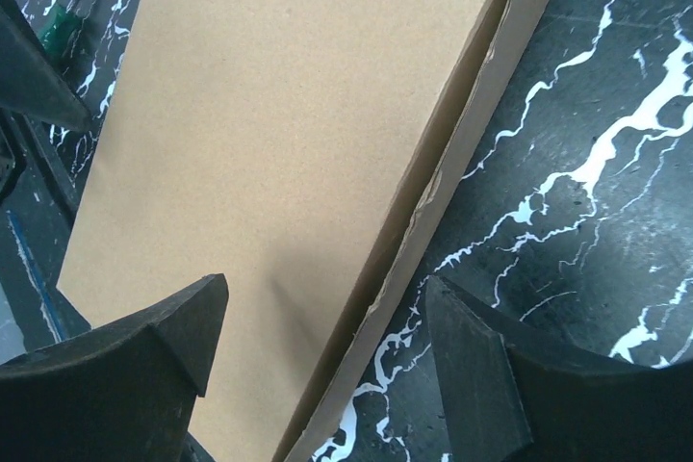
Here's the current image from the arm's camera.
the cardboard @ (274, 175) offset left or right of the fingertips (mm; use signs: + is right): -20
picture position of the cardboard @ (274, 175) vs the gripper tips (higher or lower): higher
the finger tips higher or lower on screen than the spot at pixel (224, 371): higher
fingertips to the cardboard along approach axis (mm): 47
